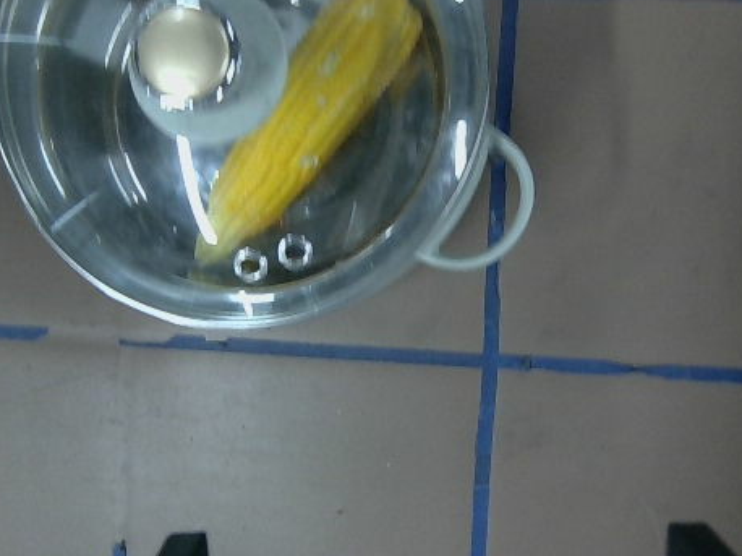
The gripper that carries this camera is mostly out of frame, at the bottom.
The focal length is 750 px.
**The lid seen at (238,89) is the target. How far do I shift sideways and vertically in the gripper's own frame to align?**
To center the lid seen at (238,89) on the tool axis, the gripper moves 68 mm left and 115 mm up.

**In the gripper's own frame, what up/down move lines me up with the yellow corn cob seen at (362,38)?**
For the arm to point straight at the yellow corn cob seen at (362,38), its up/down shift in the gripper frame is 152 mm up.

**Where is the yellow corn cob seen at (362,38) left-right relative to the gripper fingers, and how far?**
The left/right displacement of the yellow corn cob seen at (362,38) relative to the tool tip is 21 mm left.

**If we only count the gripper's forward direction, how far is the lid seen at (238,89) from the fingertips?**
In the gripper's forward direction, the gap from the tips to the lid seen at (238,89) measures 158 mm.

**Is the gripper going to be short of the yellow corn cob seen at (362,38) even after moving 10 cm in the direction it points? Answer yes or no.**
Yes

